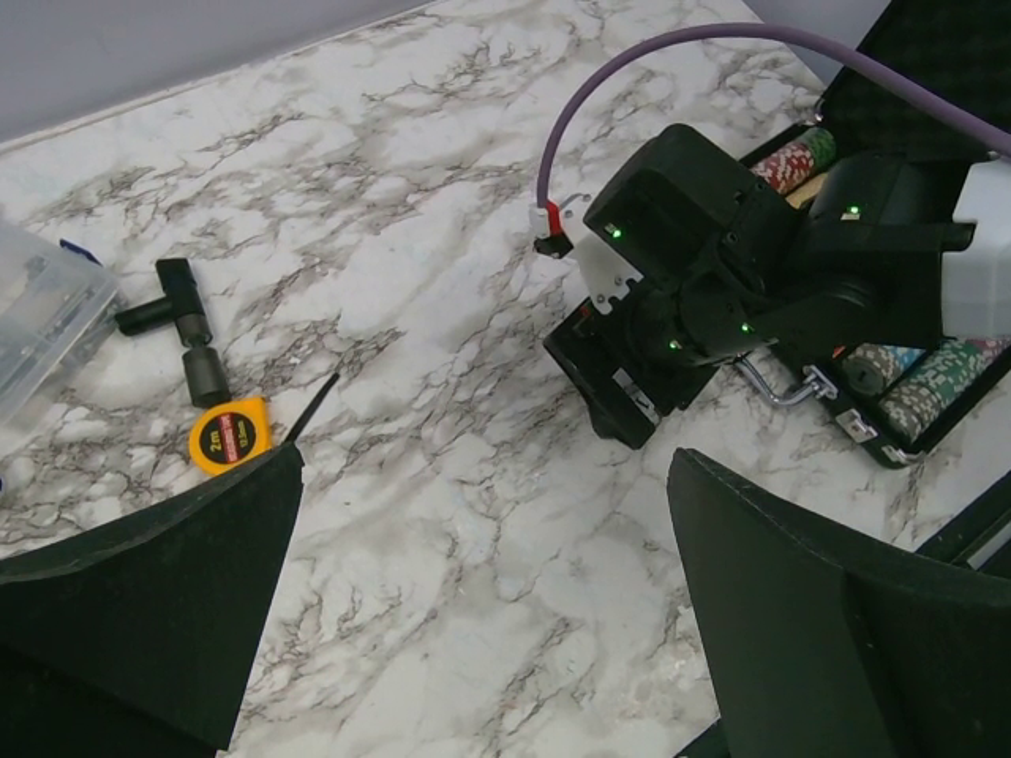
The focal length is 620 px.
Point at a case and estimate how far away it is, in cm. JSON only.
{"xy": [950, 46], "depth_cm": 50.0}
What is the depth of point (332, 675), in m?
0.420
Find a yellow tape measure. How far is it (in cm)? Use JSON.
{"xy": [229, 435], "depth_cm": 45.1}
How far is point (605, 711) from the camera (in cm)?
43.1
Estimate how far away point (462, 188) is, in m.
0.578
